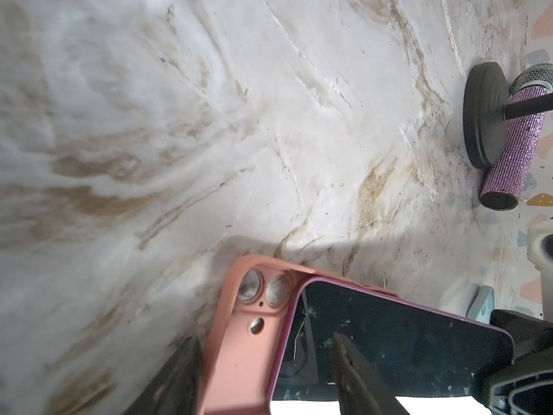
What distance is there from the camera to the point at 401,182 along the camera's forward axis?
0.646ft

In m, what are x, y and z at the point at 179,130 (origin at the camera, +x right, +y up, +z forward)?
(-0.038, 0.028, 0.092)

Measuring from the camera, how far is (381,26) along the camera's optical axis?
173mm

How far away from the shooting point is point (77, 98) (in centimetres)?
7.3

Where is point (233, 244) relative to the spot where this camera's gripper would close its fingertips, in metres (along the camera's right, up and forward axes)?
(-0.016, 0.039, 0.015)

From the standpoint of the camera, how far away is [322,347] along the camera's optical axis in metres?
0.108

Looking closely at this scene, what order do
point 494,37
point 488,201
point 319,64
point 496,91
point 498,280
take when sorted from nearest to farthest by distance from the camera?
point 319,64
point 496,91
point 488,201
point 494,37
point 498,280

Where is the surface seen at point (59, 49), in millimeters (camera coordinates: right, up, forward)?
(-66, 45, 71)

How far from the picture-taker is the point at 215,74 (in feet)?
0.330

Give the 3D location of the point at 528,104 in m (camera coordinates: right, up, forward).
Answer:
(0.272, 0.103, 0.269)

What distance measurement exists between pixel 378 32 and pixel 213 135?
0.148 meters

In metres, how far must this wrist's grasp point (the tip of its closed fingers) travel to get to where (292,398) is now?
0.032

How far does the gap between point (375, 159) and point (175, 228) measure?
14.4 centimetres

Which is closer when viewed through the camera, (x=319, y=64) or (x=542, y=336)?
(x=319, y=64)

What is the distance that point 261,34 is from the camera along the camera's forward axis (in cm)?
11.4

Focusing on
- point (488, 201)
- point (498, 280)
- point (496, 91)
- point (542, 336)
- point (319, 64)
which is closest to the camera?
point (319, 64)

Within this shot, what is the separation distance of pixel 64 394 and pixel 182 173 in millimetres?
79

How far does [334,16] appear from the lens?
0.472 ft

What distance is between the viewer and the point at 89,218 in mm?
75

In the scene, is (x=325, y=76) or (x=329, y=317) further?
(x=325, y=76)

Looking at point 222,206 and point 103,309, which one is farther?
point 222,206

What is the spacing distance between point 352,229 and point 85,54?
0.153m

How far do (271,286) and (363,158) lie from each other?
0.350 feet

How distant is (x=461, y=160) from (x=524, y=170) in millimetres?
97

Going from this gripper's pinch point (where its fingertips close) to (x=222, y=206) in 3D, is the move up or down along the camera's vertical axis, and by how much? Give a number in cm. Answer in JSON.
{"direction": "up", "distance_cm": 5.5}

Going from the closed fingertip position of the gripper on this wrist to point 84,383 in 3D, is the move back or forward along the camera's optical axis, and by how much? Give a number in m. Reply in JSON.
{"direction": "back", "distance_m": 0.018}

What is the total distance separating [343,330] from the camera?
11.1 cm
